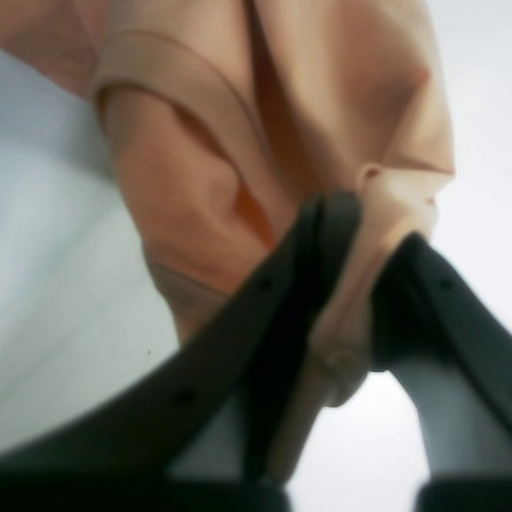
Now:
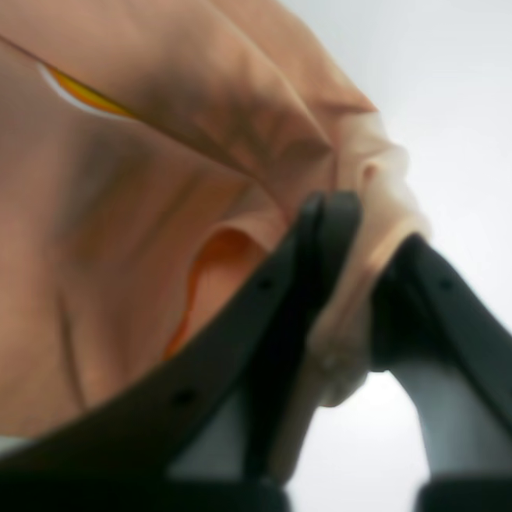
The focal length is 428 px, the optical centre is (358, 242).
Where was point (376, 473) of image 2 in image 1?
[381, 480]
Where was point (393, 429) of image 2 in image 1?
[404, 440]
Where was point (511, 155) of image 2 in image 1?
out of view
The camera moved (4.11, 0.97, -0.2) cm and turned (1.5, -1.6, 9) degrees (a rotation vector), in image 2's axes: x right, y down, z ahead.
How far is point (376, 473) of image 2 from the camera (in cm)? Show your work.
In image 1: (381, 480)
Lens distortion: small
With the camera's turn undone = (381, 480) rotated by (-1.5, 1.6, -9) degrees = (432, 488)
Parallax in x = 432 - 376 = 56 px
Pixels from centre = 432 - 358 = 74 px
Depth = (focal length × move right - pixels from centre × move ahead) / parallax = (428 × 4.11 - 74 × (-0.2)) / 56 = (1759.08 - (-14.8)) / 56 = 1773.88 / 56 = 31.7 cm
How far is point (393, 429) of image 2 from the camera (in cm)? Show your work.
In image 1: (404, 440)
Lens distortion: small
With the camera's turn undone = (404, 440) rotated by (-1.5, 1.6, -9) degrees = (449, 444)
Parallax in x = 449 - 393 = 56 px
Pixels from centre = 449 - 358 = 91 px
Depth = (focal length × move right - pixels from centre × move ahead) / parallax = (428 × 4.11 - 91 × (-0.2)) / 56 = (1759.08 - (-18.2)) / 56 = 1777.28 / 56 = 31.7 cm
